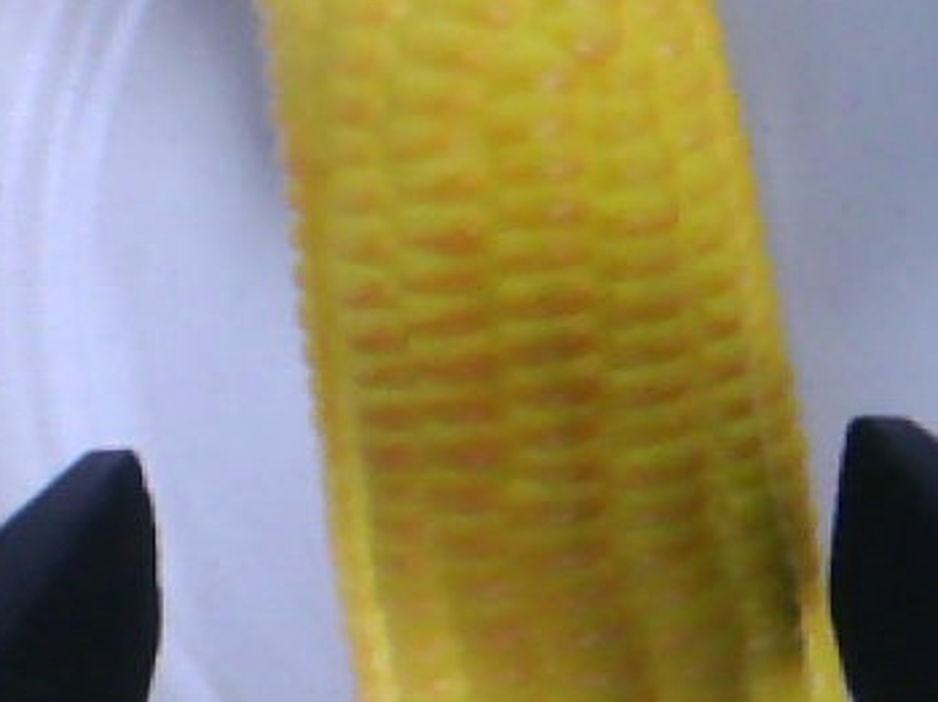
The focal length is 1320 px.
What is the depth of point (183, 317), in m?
0.178
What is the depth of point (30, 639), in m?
0.087
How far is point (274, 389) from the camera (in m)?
0.178
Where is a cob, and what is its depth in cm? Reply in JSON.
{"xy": [521, 296], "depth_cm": 11.1}
